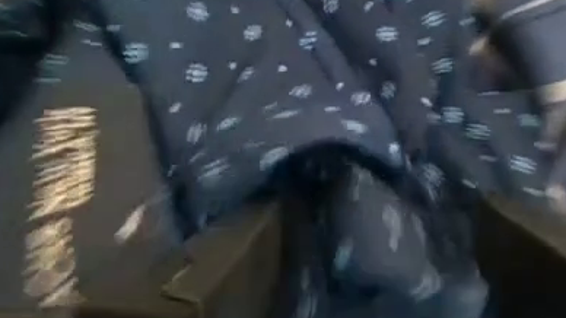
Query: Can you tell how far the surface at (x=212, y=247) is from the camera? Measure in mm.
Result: The camera is 77mm from the surface at (x=212, y=247).
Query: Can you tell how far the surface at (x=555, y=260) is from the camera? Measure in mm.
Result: The camera is 70mm from the surface at (x=555, y=260).
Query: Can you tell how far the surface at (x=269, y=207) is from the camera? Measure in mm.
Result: The camera is 93mm from the surface at (x=269, y=207).
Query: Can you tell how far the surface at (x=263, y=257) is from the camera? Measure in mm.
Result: The camera is 88mm from the surface at (x=263, y=257).
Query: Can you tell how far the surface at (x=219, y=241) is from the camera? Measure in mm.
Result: The camera is 80mm from the surface at (x=219, y=241).
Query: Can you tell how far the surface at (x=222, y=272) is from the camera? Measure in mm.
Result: The camera is 69mm from the surface at (x=222, y=272).
